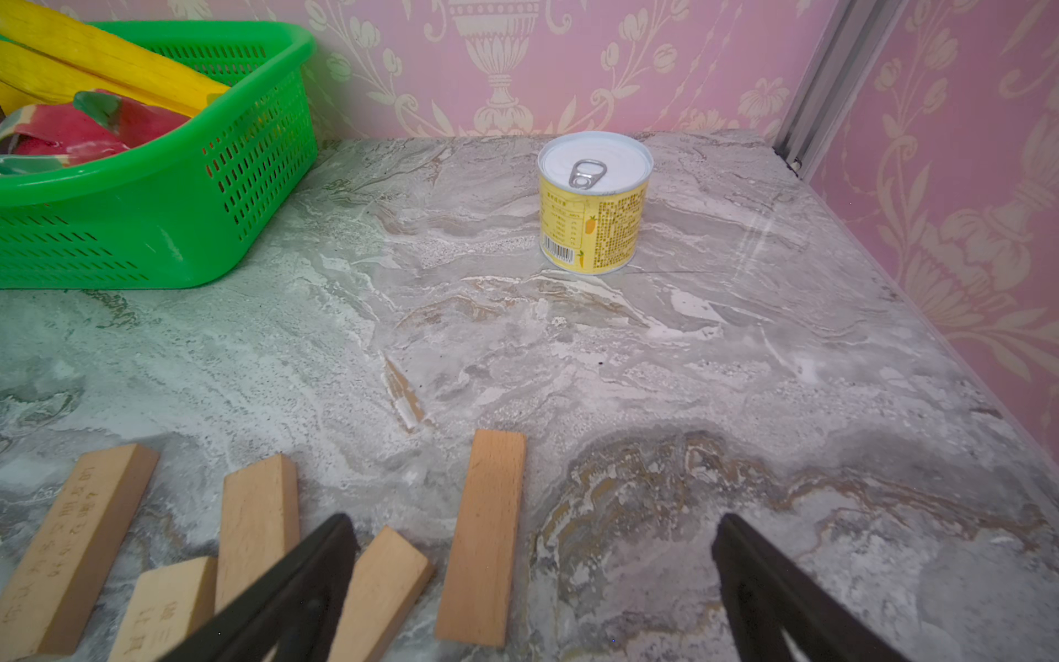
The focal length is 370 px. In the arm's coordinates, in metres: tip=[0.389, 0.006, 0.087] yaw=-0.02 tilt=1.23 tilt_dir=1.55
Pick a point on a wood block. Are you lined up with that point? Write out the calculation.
Wood block: pixel (476, 594)
Going straight down, the gripper lands at: (533, 596)
Offset right in the picture ≈ -0.021 m
Offset up in the picture ≈ -0.001 m
Picture right, in the arm's axes = (cos(yaw), sin(yaw)) = (cos(-0.02), sin(-0.02)) = (1.000, -0.020)
Picture up, in the arm's axes = (-sin(yaw), cos(yaw)) = (0.020, 1.000)
Move = offset right × picture right + offset up × picture up = -0.021 × (1.000, -0.020) + (-0.001) × (0.020, 1.000) = (-0.021, -0.001) m
New position = tip + move = (0.389, 0.006) + (-0.021, -0.001) = (0.368, 0.005) m
Distance to move = √((-0.021)² + (-0.001)²) = 0.021 m
Lined up (within 0.02 m)? 0.021 ≥ 0.02, so no
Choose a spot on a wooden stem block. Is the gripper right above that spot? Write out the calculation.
Wooden stem block: pixel (259, 502)
Going straight down, the gripper lands at: (533, 596)
Offset right in the picture ≈ -0.117 m
Offset up in the picture ≈ 0.029 m
Picture right, in the arm's axes = (cos(yaw), sin(yaw)) = (cos(-0.02), sin(-0.02)) = (1.000, -0.020)
Picture up, in the arm's axes = (-sin(yaw), cos(yaw)) = (0.020, 1.000)
Move = offset right × picture right + offset up × picture up = -0.117 × (1.000, -0.020) + 0.029 × (0.020, 1.000) = (-0.116, 0.031) m
New position = tip + move = (0.389, 0.006) + (-0.116, 0.031) = (0.273, 0.037) m
Distance to move = √((-0.116)² + 0.031²) = 0.120 m
Lined up (within 0.02 m)? 0.120 ≥ 0.02, so no
